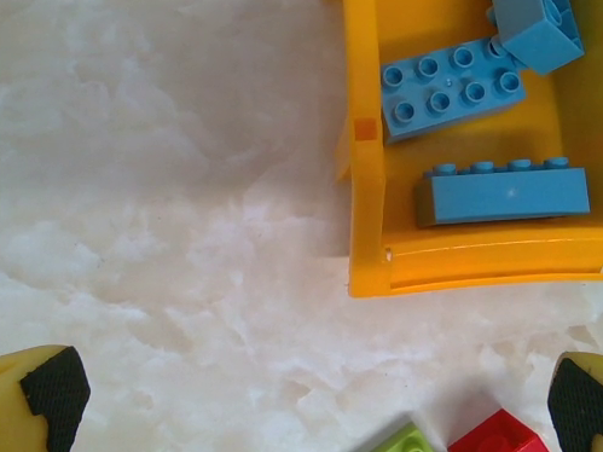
Query: Exercise: find the lateral displacement from the fingertips to the orange bin at <363, 209>. Use mm. Spell it out.
Result: fifteen millimetres to the right
Query: How far does the TCP still need to travel forward to reach the level of the orange bin at <363, 209> (mm)? Spell it out.
Result: sixty-six millimetres
